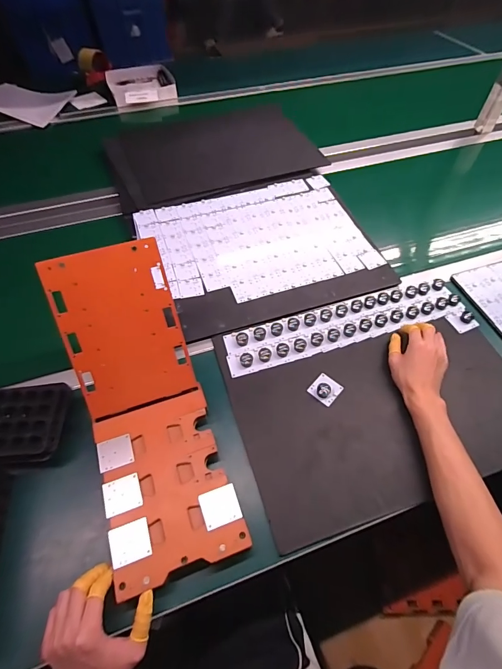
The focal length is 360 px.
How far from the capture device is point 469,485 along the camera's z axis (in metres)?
0.474

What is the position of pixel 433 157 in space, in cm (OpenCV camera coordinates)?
(60.2, -58.6, 120.5)

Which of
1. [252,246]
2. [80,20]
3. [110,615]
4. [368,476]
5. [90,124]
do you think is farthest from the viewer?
[80,20]

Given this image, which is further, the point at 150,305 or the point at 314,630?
the point at 314,630

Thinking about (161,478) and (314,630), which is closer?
(161,478)

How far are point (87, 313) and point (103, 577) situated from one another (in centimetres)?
33.0

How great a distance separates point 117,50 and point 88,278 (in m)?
2.057

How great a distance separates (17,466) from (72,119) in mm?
1077

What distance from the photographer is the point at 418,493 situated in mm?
521

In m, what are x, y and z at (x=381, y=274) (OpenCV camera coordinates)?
(0.270, -0.125, 0.756)

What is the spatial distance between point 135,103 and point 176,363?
0.990 metres

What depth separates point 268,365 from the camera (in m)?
0.634

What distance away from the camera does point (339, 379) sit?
0.622 meters

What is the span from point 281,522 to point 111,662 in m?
0.238

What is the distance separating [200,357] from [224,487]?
22.6 cm

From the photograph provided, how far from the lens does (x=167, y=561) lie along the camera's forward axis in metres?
0.444

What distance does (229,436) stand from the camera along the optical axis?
560 millimetres

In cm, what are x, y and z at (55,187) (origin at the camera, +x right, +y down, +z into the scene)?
(-61.3, -46.1, 114.6)

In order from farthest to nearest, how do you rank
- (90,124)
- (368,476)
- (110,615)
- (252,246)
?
(90,124) → (252,246) → (368,476) → (110,615)

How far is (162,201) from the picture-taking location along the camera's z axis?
863 mm

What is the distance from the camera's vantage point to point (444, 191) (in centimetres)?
127.5

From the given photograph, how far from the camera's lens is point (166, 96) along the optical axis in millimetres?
1163
